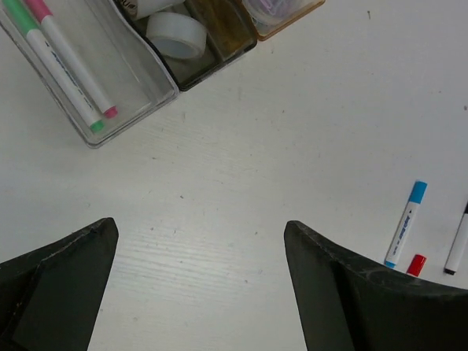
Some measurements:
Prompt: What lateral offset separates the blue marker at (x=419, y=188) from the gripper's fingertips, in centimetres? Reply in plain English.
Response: With respect to the gripper tips, the lateral displacement of the blue marker at (x=419, y=188) is 28.3 cm right.

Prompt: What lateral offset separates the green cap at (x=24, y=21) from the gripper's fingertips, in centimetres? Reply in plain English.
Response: With respect to the gripper tips, the lateral displacement of the green cap at (x=24, y=21) is 14.6 cm left.

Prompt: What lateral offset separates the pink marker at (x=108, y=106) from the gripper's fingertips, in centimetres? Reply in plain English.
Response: With respect to the gripper tips, the lateral displacement of the pink marker at (x=108, y=106) is 8.5 cm left.

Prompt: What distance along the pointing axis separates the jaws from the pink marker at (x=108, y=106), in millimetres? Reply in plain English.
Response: Counting only the direction the gripper points, the pink marker at (x=108, y=106) is ahead of the jaw tips by 147 mm.

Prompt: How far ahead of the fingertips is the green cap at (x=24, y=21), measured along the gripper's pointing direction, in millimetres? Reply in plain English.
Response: Along the gripper's pointing direction, the green cap at (x=24, y=21) lies ahead of the fingertips by 179 mm.

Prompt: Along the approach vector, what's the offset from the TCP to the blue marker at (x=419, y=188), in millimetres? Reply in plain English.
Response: Looking down the gripper's axis, the fingertips are behind the blue marker at (x=419, y=188) by 183 mm.

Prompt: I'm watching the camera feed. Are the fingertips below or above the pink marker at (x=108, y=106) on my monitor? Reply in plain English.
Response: The fingertips appear below the pink marker at (x=108, y=106) in the photo.

